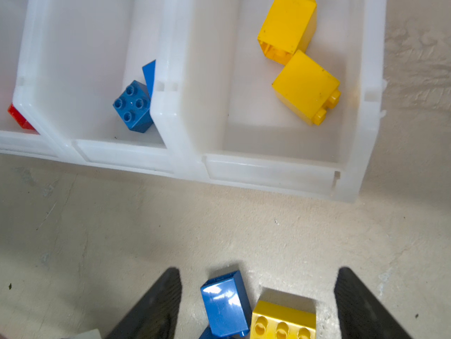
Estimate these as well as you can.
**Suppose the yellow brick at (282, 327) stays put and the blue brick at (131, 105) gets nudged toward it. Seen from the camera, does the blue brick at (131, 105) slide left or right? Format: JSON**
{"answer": "right"}

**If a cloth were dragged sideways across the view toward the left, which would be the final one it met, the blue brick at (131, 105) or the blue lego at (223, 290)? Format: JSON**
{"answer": "the blue brick"}

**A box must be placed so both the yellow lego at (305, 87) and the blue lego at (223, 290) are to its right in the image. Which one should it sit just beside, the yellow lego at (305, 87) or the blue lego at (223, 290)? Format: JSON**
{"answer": "the blue lego"}

